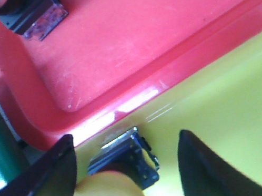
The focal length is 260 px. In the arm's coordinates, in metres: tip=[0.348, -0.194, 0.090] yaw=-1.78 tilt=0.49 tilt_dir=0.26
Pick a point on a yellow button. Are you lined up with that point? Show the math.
Yellow button: at (117, 188)
Spot straight below the gripper: (155, 131)
Gap right in the image ≈ -0.005 m
Gap up in the image ≈ -0.012 m
Image right, in the arm's axes = (cos(yaw), sin(yaw)) = (cos(-1.78), sin(-1.78)) = (-0.208, -0.978)
Image up, in the arm's axes = (-sin(yaw), cos(yaw)) = (0.978, -0.208)
Move = gap right * image right + gap up * image up = -0.005 * (-0.208, -0.978) + (-0.012) * (0.978, -0.208) = (-0.011, 0.007) m
New position = tip + move = (0.348, -0.194) + (-0.011, 0.007) = (0.337, -0.187) m
Length of the move = sqrt((-0.011)^2 + 0.007^2) = 0.013 m
Lined up (within 0.02 m)? 0.013 < 0.02, so yes
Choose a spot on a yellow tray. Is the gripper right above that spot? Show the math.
Yellow tray: at (232, 98)
Spot straight below the gripper: (155, 131)
Gap right in the image ≈ 0.053 m
Gap up in the image ≈ 0.024 m
Image right, in the arm's axes = (cos(yaw), sin(yaw)) = (cos(-1.78), sin(-1.78)) = (-0.208, -0.978)
Image up, in the arm's axes = (-sin(yaw), cos(yaw)) = (0.978, -0.208)
Move = gap right * image right + gap up * image up = 0.053 * (-0.208, -0.978) + 0.024 * (0.978, -0.208) = (0.012, -0.057) m
New position = tip + move = (0.348, -0.194) + (0.012, -0.057) = (0.360, -0.251) m
Length of the move = sqrt(0.012^2 + (-0.057)^2) = 0.058 m
Lined up (within 0.02 m)? 0.058 >= 0.02, so no
